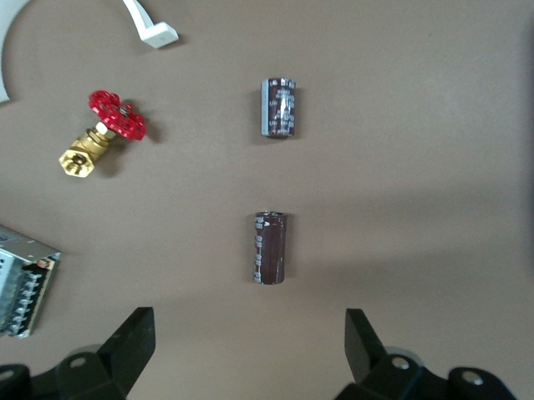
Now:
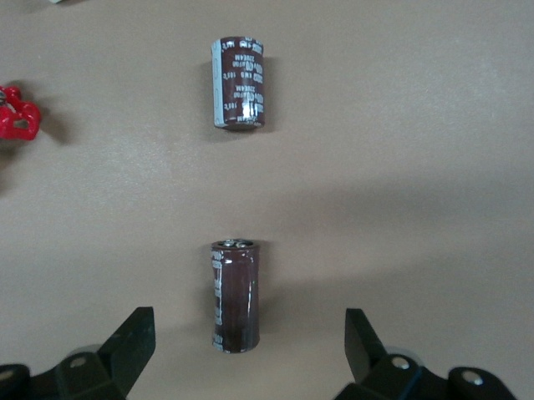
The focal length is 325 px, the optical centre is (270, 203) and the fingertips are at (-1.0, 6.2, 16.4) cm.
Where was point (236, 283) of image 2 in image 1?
[271, 238]
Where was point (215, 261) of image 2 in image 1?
[258, 224]
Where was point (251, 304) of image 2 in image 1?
[280, 253]
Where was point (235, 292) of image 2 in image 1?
[270, 244]
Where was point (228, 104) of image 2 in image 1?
[271, 122]
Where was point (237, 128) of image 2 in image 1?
[276, 136]
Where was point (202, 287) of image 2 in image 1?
[246, 243]
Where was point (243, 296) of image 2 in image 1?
[275, 247]
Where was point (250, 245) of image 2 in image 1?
[281, 214]
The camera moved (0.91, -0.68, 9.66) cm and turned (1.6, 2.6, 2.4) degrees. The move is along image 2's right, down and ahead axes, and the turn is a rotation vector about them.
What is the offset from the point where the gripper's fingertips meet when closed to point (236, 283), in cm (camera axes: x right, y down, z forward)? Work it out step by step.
In image 1: (271, 238)
Lens distortion: small
Corrected for the turn = (271, 238) rotated by (-1.6, -2.6, -2.4) degrees = (258, 247)
Disparity in y = 247 − 283 = -36 px
Pixels from centre = 247 − 203 = 44 px
Depth = (focal length × move down − pixels from centre × move ahead) ÷ disparity = (325 × (-0.68) − 44 × 9.66) ÷ (-36) = (-221 − 425.04) ÷ (-36) = -646.04 ÷ (-36) = 17.9 cm
Right of the camera = (x − centre x) × depth ÷ focal length = (236 − 270) × 17.9 ÷ 325 = -1.9 cm
Down from the camera = (y − centre y) × depth ÷ focal length = (283 − 203) × 17.9 ÷ 325 = 4.4 cm
From the fingertips = (right, down, depth) − fingertips = (-1.9, 4.4, 17.9) − (-1.0, 6.2, 16.4) = (-0.9, -1.8, 1.5) cm
Would closing now pinch that exact spot? no
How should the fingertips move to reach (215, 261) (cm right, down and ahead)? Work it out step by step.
In image 1: (258, 224)
Lens distortion: small
Corrected for the turn = (258, 224) rotated by (-1.6, -2.6, -2.4) degrees = (244, 234)
Disparity in x = 244 − 215 = 29 px
Pixels from centre = 244 − 270 = -26 px
Depth = (focal length × move right − pixels from centre × move ahead) ÷ disparity = (325 × 0.91 − (-26) × 9.66) ÷ 29 = (295.75 − (-251.16)) ÷ 29 = 546.91 ÷ 29 = 18.9 cm
Right of the camera = (x − centre x) × depth ÷ focal length = (215 − 270) × 18.9 ÷ 325 = -3.2 cm
Down from the camera = (y − centre y) × depth ÷ focal length = (261 − 203) × 18.9 ÷ 325 = 3.4 cm
From the fingertips = (right, down, depth) − fingertips = (-3.2, 3.4, 18.9) − (-1.0, 6.2, 16.4) = (-2.2, -2.8, 2.5) cm
Would closing now pinch that exact spot? no
